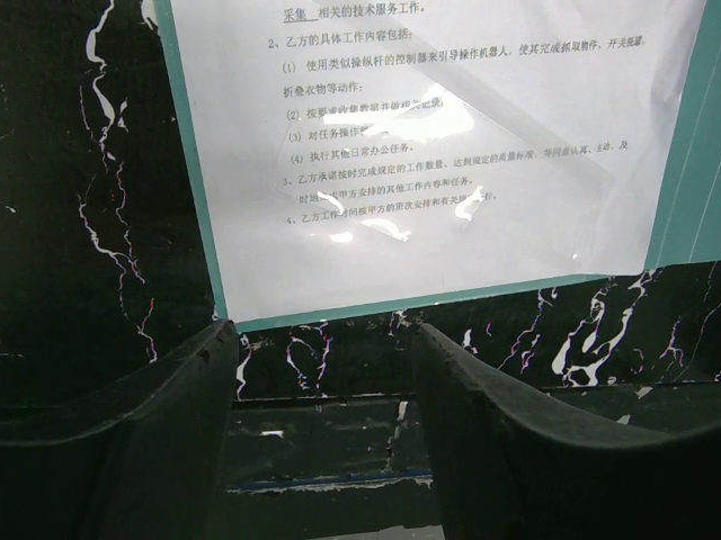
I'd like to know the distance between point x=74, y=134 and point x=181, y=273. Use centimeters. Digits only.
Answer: 7.0
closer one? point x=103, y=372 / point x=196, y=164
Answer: point x=196, y=164
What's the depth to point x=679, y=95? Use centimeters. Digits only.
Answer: 22.6
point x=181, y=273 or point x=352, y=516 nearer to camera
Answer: point x=181, y=273
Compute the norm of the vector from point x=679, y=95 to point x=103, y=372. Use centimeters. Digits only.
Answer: 29.6
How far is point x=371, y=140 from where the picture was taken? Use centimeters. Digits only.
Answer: 20.2
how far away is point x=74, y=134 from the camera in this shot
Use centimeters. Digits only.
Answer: 17.5
